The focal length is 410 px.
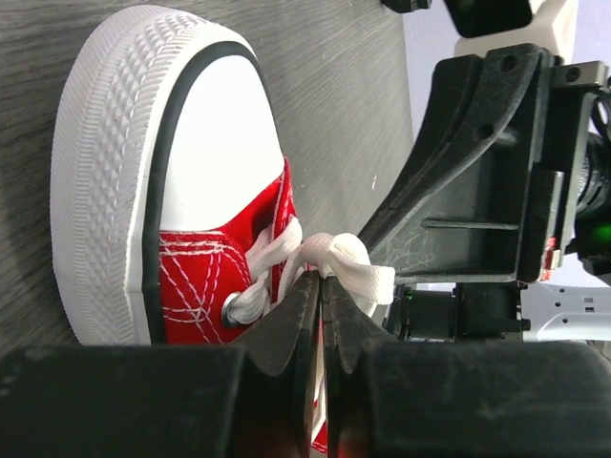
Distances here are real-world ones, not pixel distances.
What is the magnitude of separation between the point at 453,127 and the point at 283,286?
10.6 centimetres

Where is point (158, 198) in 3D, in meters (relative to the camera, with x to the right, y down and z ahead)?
(-0.033, -0.007, 0.094)

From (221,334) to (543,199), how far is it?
0.467 ft

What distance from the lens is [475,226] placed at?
168 mm

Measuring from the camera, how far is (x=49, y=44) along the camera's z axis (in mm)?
110

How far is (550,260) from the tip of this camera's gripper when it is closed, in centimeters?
10.6

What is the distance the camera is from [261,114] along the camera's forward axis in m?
0.124

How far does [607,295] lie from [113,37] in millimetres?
498

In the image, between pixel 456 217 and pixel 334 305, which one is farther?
pixel 456 217

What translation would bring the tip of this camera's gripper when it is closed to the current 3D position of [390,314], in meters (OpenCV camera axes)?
(0.101, 0.086, 0.353)

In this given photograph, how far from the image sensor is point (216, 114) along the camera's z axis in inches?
4.05

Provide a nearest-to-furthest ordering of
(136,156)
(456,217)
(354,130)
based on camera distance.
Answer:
(136,156)
(456,217)
(354,130)

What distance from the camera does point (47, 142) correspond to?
11.0cm

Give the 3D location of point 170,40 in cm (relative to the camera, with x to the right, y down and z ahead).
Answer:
(-3.0, -4.3, 9.4)

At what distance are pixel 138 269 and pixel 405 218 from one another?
0.314 feet

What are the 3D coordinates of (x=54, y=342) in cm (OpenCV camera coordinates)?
(-6.6, 3.0, 11.1)

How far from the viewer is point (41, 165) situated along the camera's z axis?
108mm

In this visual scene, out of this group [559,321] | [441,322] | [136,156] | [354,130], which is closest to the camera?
[136,156]

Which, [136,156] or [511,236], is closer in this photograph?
[136,156]

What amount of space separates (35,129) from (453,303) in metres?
0.481

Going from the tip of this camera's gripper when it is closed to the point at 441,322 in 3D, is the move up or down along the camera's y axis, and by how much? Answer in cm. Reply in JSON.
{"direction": "down", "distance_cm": 9.5}

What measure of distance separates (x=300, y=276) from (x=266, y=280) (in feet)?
0.046

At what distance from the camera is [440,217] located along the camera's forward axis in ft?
0.535

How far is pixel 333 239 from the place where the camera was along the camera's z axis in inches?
5.00

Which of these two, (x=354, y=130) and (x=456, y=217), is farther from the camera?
(x=354, y=130)

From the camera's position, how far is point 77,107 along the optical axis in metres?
0.092

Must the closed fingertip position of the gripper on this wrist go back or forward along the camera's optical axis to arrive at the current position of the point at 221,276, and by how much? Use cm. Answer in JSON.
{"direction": "back", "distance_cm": 4.2}
